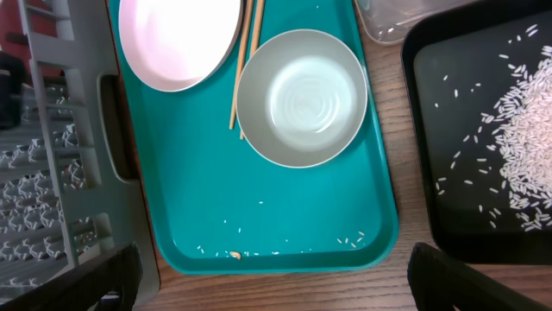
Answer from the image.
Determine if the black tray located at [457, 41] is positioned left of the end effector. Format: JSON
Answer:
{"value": false}
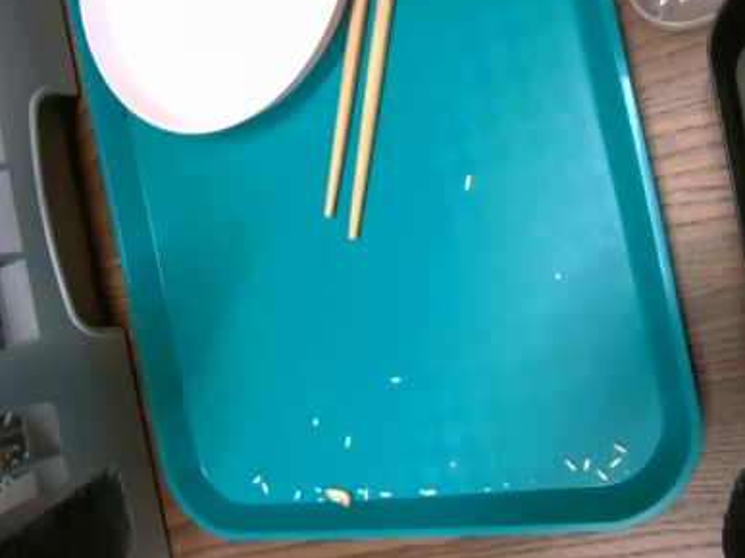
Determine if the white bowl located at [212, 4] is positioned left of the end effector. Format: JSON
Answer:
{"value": true}
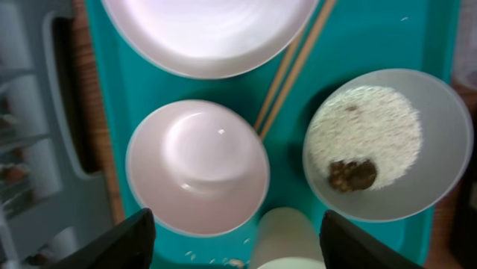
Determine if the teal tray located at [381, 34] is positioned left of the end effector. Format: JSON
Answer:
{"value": false}
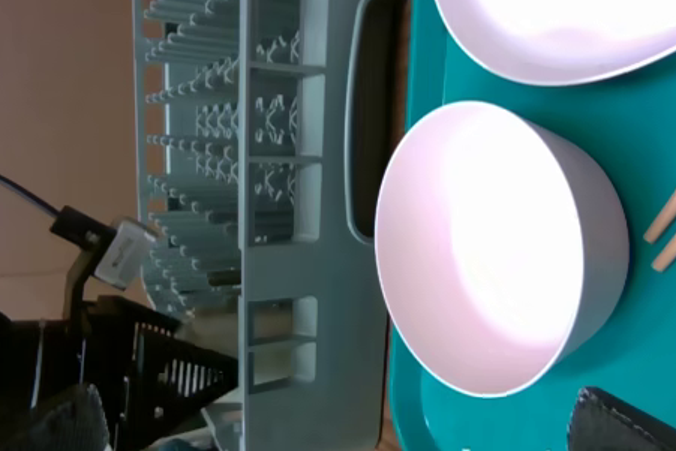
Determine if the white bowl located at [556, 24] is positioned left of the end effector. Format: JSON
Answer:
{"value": false}
